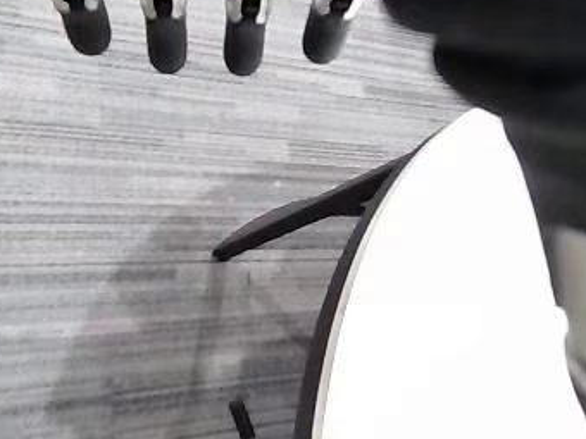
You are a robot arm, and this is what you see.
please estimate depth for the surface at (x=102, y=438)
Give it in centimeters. 58.4 cm
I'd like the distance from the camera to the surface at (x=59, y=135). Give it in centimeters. 62.4 cm
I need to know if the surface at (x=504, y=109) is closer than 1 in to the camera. Nope
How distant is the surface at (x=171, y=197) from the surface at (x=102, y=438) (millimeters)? 299 mm
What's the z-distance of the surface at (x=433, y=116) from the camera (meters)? 1.011 m
